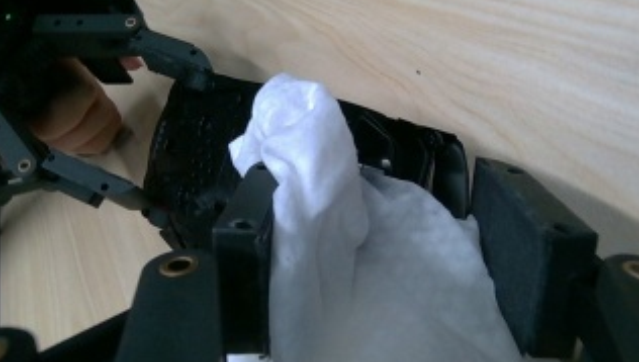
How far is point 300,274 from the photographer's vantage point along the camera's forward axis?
0.253ft

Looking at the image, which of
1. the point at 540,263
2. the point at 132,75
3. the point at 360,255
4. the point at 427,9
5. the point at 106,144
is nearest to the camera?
the point at 540,263

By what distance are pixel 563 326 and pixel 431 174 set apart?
0.154ft

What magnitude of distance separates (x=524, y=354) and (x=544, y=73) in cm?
8.2

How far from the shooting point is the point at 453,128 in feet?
0.446

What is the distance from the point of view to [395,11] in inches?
6.87

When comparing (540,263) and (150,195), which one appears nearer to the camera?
(540,263)

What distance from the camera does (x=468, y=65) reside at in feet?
0.464

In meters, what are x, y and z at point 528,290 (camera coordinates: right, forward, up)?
(0.035, 0.072, -0.018)

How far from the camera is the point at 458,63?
14.4 cm

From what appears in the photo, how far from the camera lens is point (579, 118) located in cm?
11.2

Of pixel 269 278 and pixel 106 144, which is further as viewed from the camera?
pixel 106 144

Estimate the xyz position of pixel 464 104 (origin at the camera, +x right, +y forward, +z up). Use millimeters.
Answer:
(46, 137, 24)

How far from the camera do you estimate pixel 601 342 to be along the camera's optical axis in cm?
6.2

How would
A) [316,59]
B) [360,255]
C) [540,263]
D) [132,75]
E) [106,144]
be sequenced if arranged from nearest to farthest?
[540,263], [360,255], [316,59], [106,144], [132,75]

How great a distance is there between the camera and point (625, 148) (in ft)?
0.336

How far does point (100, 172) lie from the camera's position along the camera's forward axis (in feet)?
0.574

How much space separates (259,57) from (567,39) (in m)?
0.149

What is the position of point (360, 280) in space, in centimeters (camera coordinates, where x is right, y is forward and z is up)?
(0.8, 8.8, -2.0)

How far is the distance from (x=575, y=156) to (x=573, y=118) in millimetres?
11

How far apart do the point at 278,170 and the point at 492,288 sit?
0.048 metres

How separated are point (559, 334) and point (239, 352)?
2.08 inches

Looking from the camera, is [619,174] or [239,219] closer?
[239,219]
